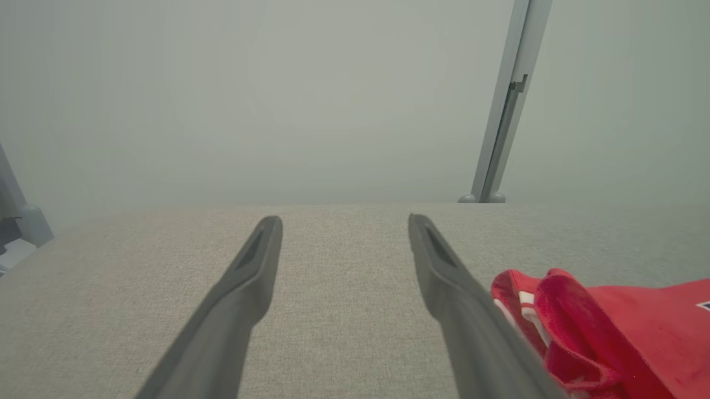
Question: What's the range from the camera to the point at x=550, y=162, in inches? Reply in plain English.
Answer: The depth is 28.4 in.

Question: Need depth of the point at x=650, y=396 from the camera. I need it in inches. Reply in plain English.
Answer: About 5.4 in.

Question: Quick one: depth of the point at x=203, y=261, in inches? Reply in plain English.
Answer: 11.5 in from the camera.

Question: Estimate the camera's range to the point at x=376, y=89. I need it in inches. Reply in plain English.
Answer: About 24.0 in from the camera.

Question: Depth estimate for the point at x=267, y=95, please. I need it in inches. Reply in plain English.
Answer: The depth is 23.3 in.

